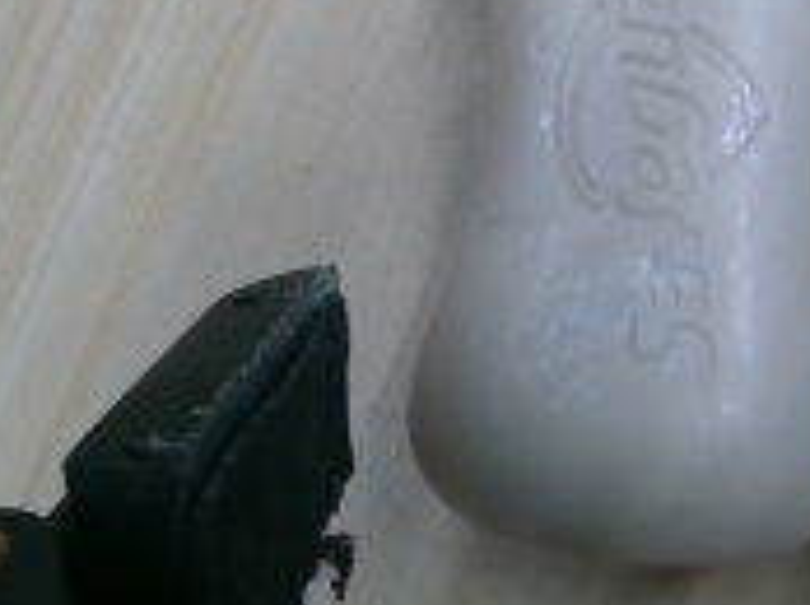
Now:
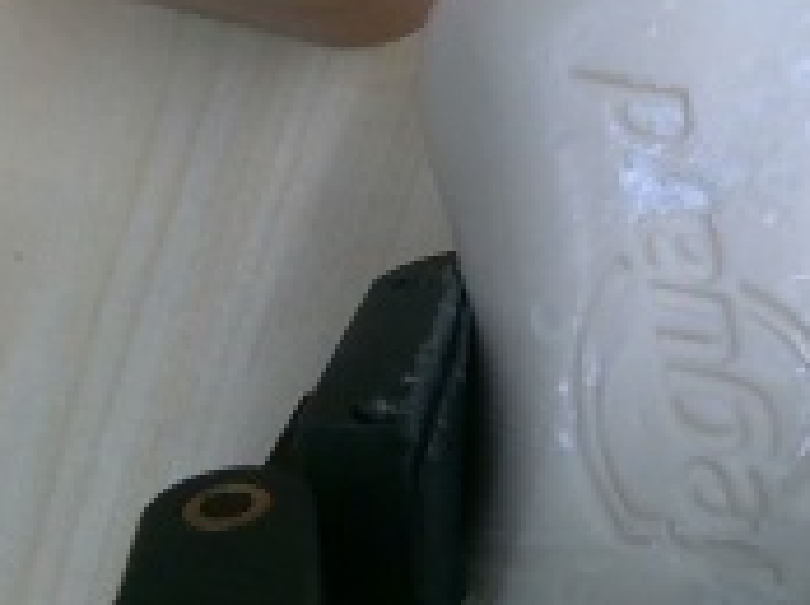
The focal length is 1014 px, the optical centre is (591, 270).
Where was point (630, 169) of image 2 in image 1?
moved
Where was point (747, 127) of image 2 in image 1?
moved
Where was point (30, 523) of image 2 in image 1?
out of view
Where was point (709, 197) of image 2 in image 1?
moved
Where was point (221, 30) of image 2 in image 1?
out of view
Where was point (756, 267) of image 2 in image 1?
moved
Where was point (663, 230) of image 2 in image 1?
moved
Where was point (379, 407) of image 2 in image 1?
on the gripper
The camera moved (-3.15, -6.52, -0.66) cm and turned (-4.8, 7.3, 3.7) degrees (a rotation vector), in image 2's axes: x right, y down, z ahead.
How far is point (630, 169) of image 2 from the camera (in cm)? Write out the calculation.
Same point in image 1: it moved, so can't triangulate
Depth by eye ≈ 7.4 cm
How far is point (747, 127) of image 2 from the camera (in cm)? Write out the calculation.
Same point in image 1: it moved, so can't triangulate
Depth by eye ≈ 7.4 cm
